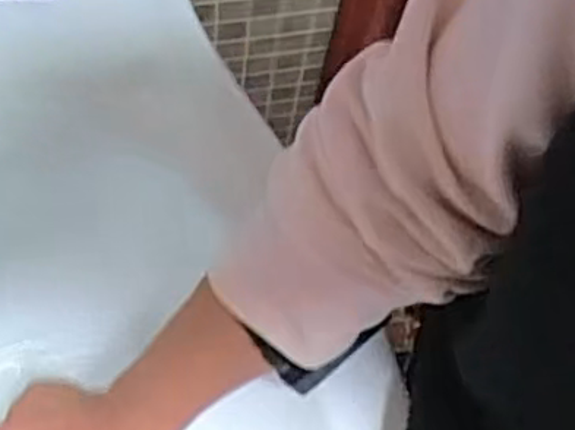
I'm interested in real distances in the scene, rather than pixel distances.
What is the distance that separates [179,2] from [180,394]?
29.5cm

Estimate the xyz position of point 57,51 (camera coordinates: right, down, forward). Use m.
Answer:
(-0.157, -0.111, 0.584)

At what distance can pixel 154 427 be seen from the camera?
0.451 m

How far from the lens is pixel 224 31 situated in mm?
1093

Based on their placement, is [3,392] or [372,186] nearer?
[372,186]

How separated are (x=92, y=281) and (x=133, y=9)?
19.3cm

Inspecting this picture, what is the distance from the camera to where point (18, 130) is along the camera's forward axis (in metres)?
0.571

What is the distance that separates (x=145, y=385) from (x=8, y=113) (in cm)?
22.8

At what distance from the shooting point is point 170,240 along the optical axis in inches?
23.49

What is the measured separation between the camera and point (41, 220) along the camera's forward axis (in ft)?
1.933

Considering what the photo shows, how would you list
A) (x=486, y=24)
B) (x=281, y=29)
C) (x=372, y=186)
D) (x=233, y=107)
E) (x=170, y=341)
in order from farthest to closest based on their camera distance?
(x=281, y=29)
(x=233, y=107)
(x=170, y=341)
(x=372, y=186)
(x=486, y=24)

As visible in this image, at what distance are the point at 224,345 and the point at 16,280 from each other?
0.231 metres

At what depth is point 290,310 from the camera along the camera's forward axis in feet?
1.327

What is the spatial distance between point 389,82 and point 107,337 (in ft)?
1.171

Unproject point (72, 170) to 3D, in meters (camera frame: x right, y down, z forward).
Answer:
(-0.147, -0.031, 0.580)

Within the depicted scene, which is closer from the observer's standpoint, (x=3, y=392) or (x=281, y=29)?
(x=3, y=392)

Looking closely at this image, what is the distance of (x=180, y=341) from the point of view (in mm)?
445

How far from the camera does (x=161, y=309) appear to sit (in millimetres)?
613

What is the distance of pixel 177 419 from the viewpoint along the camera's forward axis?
0.447 meters

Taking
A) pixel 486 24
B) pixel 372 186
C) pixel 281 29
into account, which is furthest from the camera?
pixel 281 29

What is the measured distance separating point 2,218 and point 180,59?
16.5 cm

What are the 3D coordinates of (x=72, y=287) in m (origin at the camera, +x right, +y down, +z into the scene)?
(-0.155, 0.052, 0.608)
